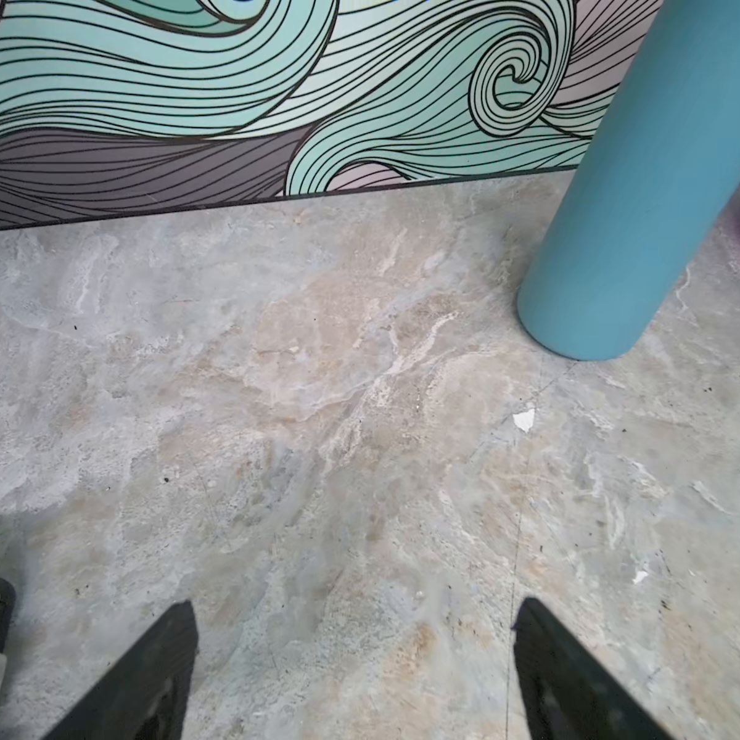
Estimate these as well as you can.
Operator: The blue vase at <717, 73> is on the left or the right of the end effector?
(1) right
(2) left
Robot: (1)
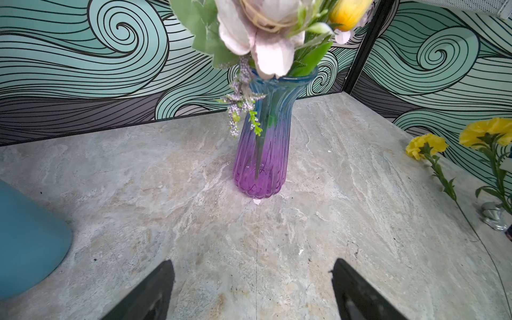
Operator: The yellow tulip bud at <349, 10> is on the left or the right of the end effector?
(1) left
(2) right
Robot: (2)
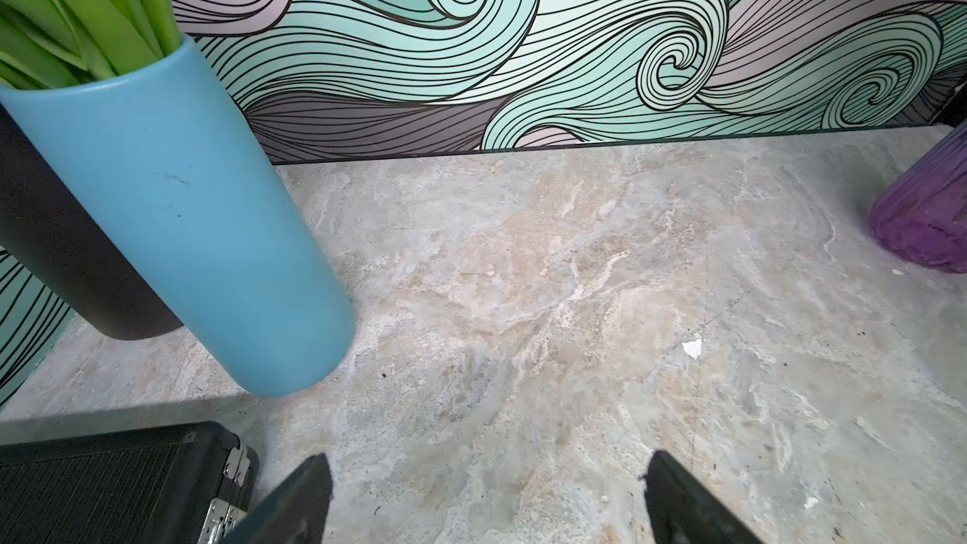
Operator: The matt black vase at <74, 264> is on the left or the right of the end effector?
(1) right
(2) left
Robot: (2)
